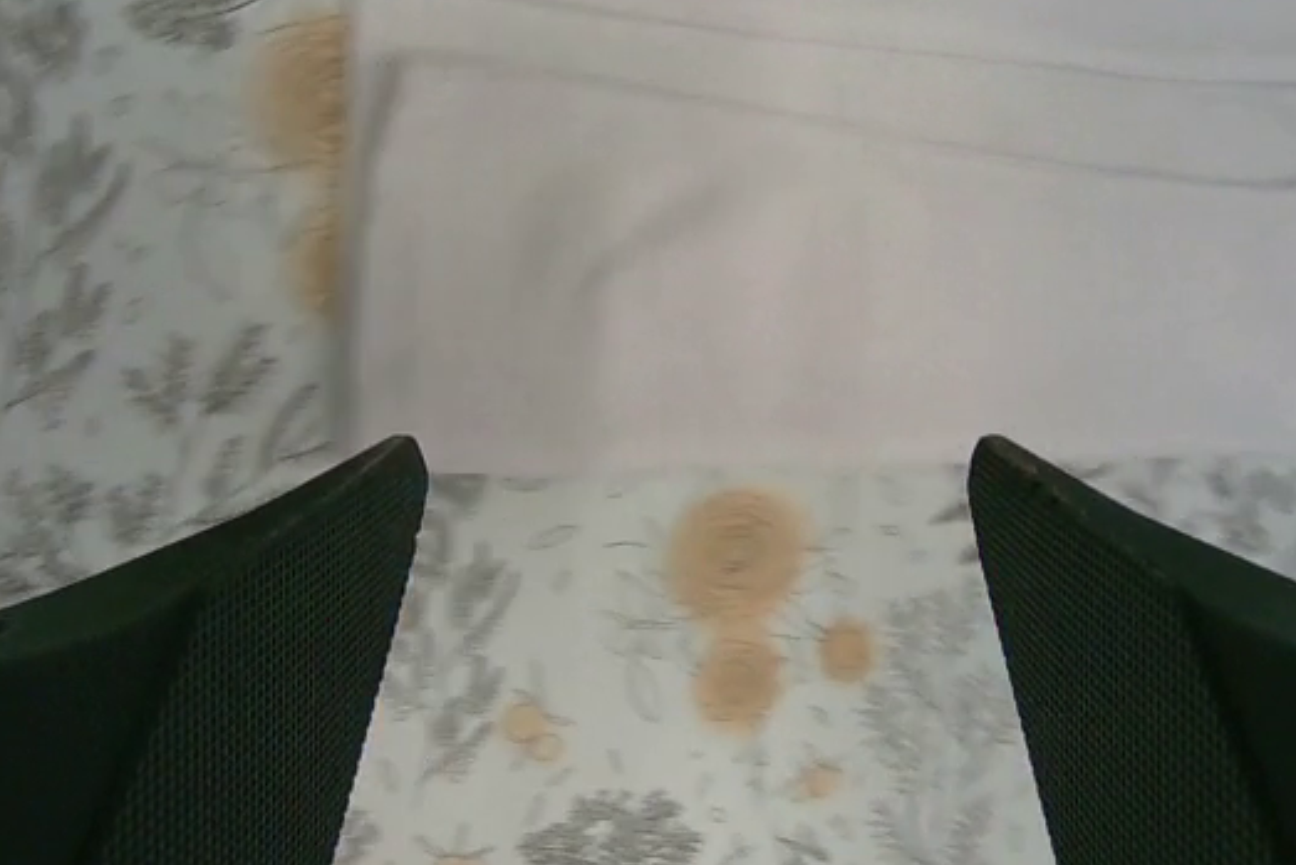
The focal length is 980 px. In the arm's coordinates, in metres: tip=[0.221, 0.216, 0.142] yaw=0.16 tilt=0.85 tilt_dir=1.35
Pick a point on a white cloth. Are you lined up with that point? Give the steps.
White cloth: pixel (858, 110)
Going straight down, the gripper lands at: (515, 358)
Error right in the image ≈ 0.105 m
Error up in the image ≈ 0.071 m
Image right, in the arm's axes = (cos(yaw), sin(yaw)) = (cos(0.16), sin(0.16)) = (0.987, 0.159)
Image up, in the arm's axes = (-sin(yaw), cos(yaw)) = (-0.159, 0.987)
Move = error right × image right + error up × image up = 0.105 × (0.987, 0.159) + 0.071 × (-0.159, 0.987) = (0.092, 0.087) m
Target = tip + move = (0.221, 0.216) + (0.092, 0.087) = (0.313, 0.303) m
Distance to move = √(0.092² + 0.087²) = 0.127 m
Lined up (within 0.02 m)? 0.127 ≥ 0.02, so no
